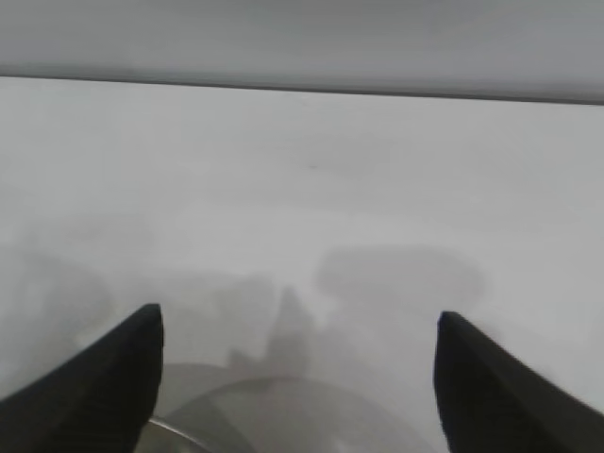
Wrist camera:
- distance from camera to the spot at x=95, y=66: 43 centimeters
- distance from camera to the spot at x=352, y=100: 35 centimeters
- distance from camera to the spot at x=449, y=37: 32 centimeters
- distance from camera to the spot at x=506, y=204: 30 centimeters
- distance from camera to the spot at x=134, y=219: 35 centimeters
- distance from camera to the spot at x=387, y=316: 30 centimeters
